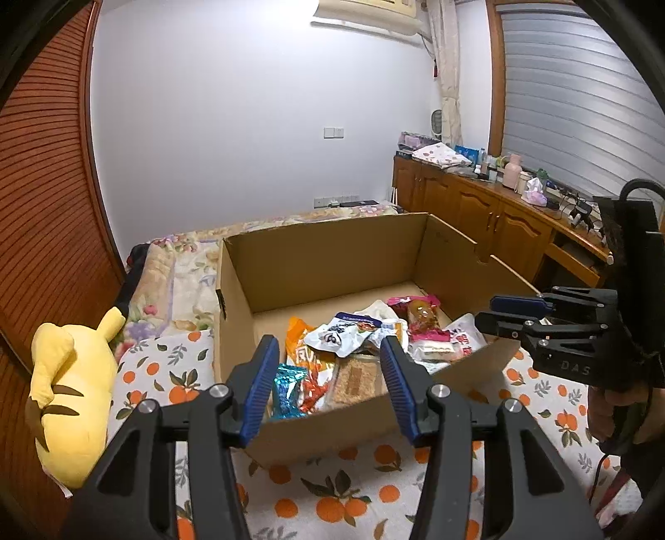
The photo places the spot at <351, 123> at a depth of 180 cm.
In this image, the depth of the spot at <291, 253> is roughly 33 cm.
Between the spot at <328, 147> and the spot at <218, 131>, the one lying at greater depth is the spot at <328, 147>.
